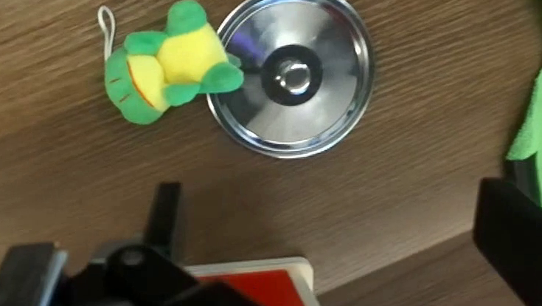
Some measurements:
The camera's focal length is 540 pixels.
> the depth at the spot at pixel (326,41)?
approximately 0.295 m
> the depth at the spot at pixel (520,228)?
approximately 0.142 m
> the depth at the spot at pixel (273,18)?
approximately 0.288 m
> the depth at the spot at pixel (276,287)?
approximately 0.310 m
